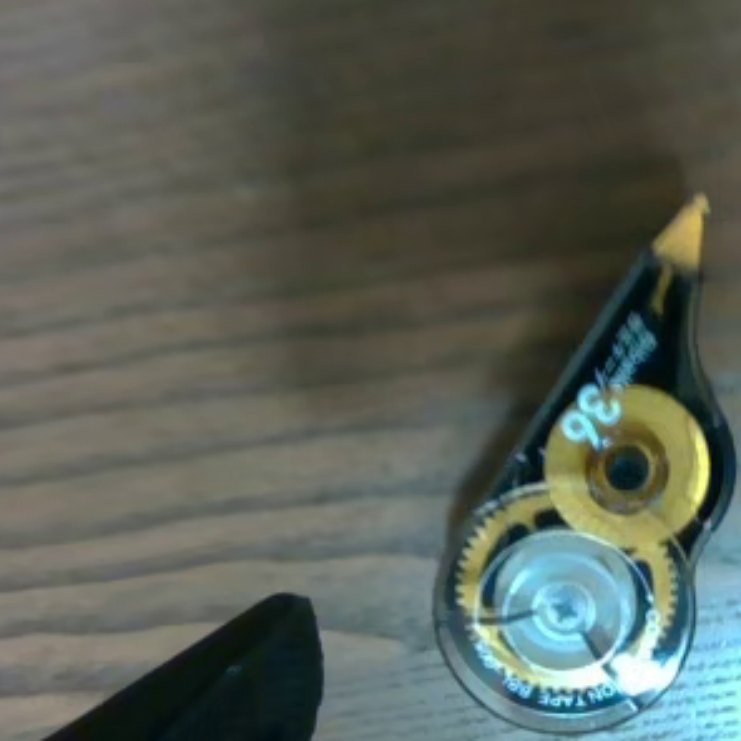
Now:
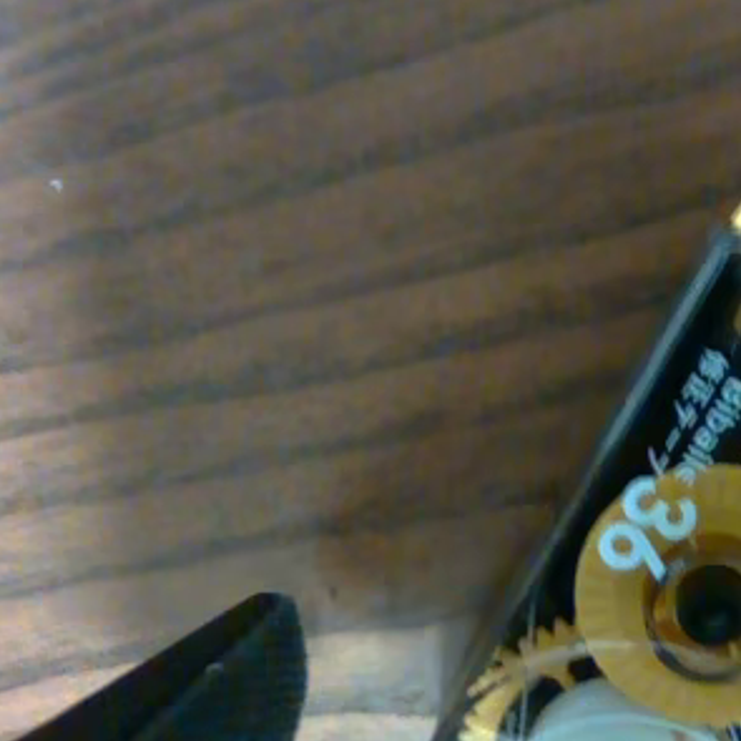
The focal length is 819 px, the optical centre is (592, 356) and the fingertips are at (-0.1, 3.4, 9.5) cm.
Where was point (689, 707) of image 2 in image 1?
[609, 531]
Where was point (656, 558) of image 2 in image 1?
[595, 435]
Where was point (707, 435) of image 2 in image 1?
[629, 363]
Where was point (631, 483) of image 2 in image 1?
[584, 388]
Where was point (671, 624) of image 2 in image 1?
[601, 477]
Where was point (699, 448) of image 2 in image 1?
[624, 370]
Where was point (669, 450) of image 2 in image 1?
[607, 371]
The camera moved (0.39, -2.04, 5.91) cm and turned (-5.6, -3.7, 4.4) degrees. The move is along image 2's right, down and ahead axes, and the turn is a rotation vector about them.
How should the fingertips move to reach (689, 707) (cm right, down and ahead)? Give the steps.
Match in image 1: (609, 531)
Lens distortion: small
With the camera's turn undone = (609, 531) rotated by (5.6, 3.7, -4.4) degrees = (672, 446)
Shift in y = 446 - 707 = -261 px
Pixels from centre = 446 - 356 = 90 px
Depth = (focal length * move down - pixels from centre * move ahead) / shift = (819 * (-2.04) - 90 * 5.91) / (-261) = (-1670.76 - 531.9) / (-261) = -2202.66 / (-261) = 8.4 cm
Right of the camera = (x - centre x) * depth / focal length = (689 - 592) * 8.4 / 819 = 1.0 cm
Down from the camera = (y - centre y) * depth / focal length = (707 - 356) * 8.4 / 819 = 3.6 cm
From the fingertips = (right, down, depth) - fingertips = (1.0, 3.6, 8.4) - (-0.1, 3.4, 9.5) = (1.1, 0.2, -1.1) cm
Between the fingers? yes
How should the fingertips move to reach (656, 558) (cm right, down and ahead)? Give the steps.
Match in image 1: (595, 435)
Lens distortion: small
With the camera's turn undone = (595, 435) rotated by (5.6, 3.7, -4.4) degrees = (651, 352)
Shift in y = 352 - 558 = -206 px
Pixels from centre = 352 - 356 = -4 px
Depth = (focal length * move down - pixels from centre * move ahead) / shift = (819 * (-2.04) - (-4) * 5.91) / (-206) = (-1670.76 - (-23.64)) / (-206) = -1647.12 / (-206) = 8.0 cm
Right of the camera = (x - centre x) * depth / focal length = (656 - 592) * 8.0 / 819 = 0.6 cm
Down from the camera = (y - centre y) * depth / focal length = (558 - 356) * 8.0 / 819 = 2.0 cm
From the fingertips = (right, down, depth) - fingertips = (0.6, 2.0, 8.0) - (-0.1, 3.4, 9.5) = (0.7, -1.4, -1.5) cm
Between the fingers? no
